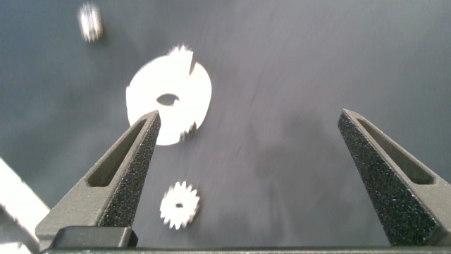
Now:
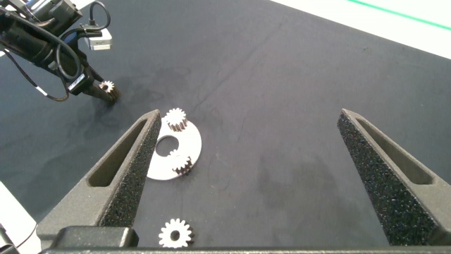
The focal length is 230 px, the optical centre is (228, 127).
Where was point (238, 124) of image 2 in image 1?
[256, 74]
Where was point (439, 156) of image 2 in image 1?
out of view
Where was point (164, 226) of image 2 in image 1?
[168, 189]
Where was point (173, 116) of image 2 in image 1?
[176, 59]
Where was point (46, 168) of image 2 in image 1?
[23, 116]
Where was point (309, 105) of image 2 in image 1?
[345, 55]
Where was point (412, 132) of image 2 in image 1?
out of view
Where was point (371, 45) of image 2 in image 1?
out of view
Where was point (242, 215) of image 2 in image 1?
[257, 183]
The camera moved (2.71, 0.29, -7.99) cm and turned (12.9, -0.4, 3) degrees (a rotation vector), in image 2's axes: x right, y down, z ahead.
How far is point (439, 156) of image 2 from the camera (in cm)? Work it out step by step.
In image 1: out of view, so can't triangulate
Depth by eye ~ 42.1 cm
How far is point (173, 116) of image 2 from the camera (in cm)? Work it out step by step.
In image 1: (176, 59)
Lens distortion: small
With the camera's turn undone = (176, 59) rotated by (-12.9, 0.4, -3) degrees = (178, 115)
Disparity in x = 178 - 173 = 5 px, too small to triangulate
Depth by eye ~ 44.9 cm
